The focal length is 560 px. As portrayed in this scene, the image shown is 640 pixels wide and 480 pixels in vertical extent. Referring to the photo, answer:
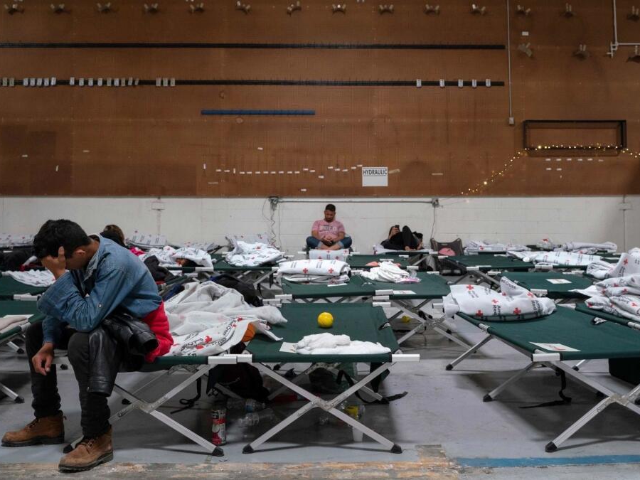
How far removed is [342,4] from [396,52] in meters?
1.11

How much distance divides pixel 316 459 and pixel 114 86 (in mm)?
7473

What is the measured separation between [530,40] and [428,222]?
3.20m

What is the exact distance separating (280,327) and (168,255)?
2903 millimetres

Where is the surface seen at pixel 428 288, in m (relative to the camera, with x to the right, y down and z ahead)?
(0.79, 0.36, 4.20)

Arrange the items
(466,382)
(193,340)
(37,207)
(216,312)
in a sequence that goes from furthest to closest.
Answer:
(37,207), (466,382), (216,312), (193,340)

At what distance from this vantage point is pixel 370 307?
3.47 meters

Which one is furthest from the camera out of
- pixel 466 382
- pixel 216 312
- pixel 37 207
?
pixel 37 207

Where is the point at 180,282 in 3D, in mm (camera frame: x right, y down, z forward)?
(-1061, 325, 4213)

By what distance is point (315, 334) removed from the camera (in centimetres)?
272

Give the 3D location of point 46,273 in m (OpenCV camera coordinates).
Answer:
(-2.27, 0.28, 4.52)

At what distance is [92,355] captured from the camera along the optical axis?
2.21 meters

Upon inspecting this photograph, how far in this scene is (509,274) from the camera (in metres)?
4.81

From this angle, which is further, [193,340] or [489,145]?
[489,145]

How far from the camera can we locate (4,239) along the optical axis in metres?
7.78

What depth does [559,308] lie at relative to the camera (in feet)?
11.4

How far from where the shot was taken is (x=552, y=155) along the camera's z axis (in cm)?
873

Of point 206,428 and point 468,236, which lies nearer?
point 206,428

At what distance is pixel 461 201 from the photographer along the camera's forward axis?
8.63m

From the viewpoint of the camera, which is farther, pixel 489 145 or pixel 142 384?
pixel 489 145

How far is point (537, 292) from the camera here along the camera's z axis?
153 inches

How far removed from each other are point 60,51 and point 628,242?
9088mm

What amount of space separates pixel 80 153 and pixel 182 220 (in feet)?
6.03
